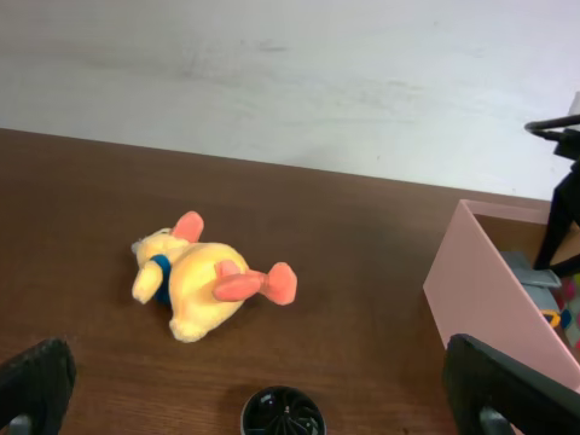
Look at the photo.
Please tell me the depth of point (448, 325) as seen from the camera. Measure in centimetres.

About 33.9 centimeters.

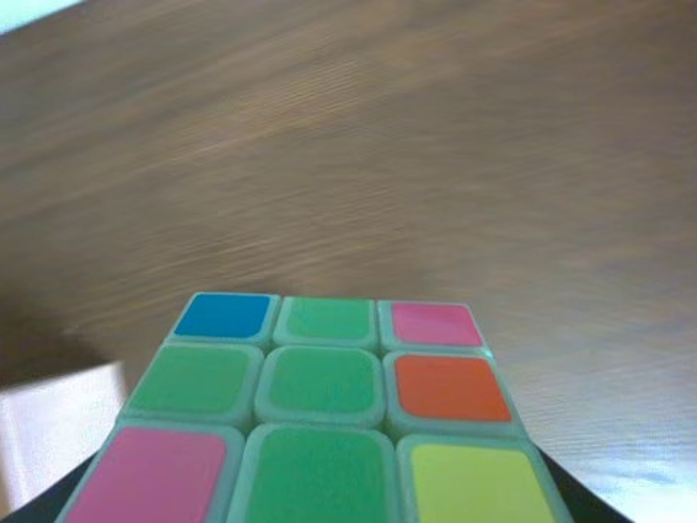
Please tell me the depth of point (689, 311) as seen from the camera. Measure in centimetres.

About 29.4 centimeters.

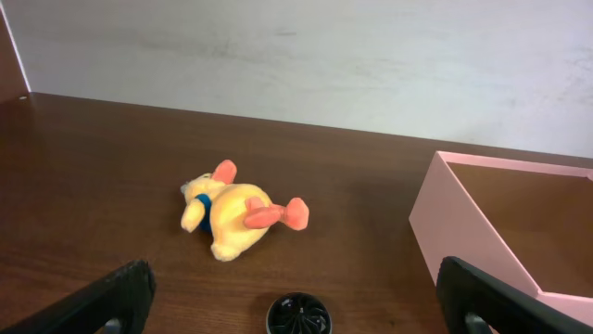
Please tell me the depth of point (23, 77) as seen from the camera. Measure in centimetres.

About 59.2 centimeters.

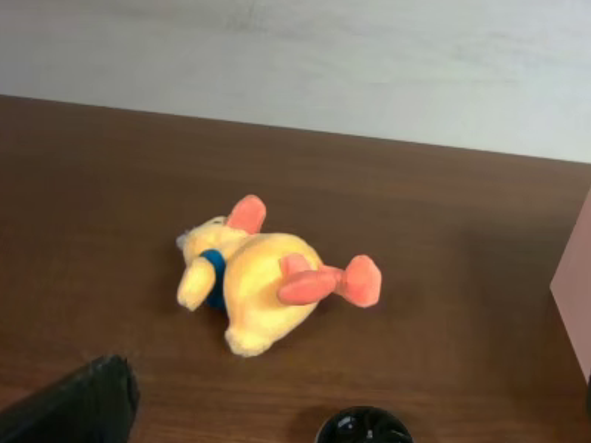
Please tell me the depth of point (53, 424) as seen from the camera. Measure in centimetres.

About 7.8 centimeters.

